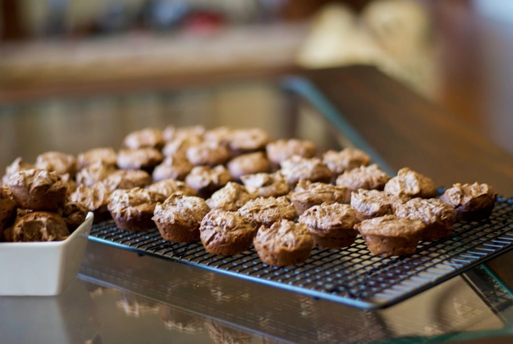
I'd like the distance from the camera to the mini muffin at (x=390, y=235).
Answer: Around 30.0 inches.
